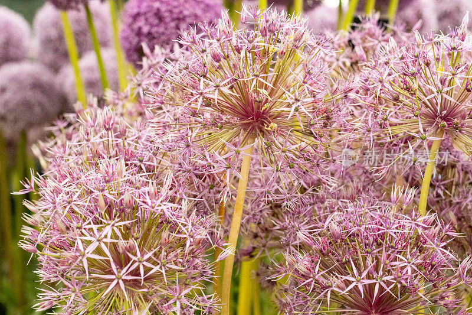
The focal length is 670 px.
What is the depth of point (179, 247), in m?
0.640
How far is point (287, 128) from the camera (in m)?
0.659
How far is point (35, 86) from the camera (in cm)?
102.0
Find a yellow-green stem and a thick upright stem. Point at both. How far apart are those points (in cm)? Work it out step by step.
Yellow-green stem: at (19, 222), depth ~ 109.3 cm
Thick upright stem: at (74, 58), depth ~ 89.8 cm
Difference in the image plane ~ 27.6 cm
Depth difference = 109.3 - 89.8 = 19.5 cm
Distance = sqrt(difference in the image plane**2 + depth difference**2) = sqrt(27.6**2 + 19.5**2) = 33.8 cm
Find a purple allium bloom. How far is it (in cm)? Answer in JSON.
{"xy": [115, 223], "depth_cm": 61.2}
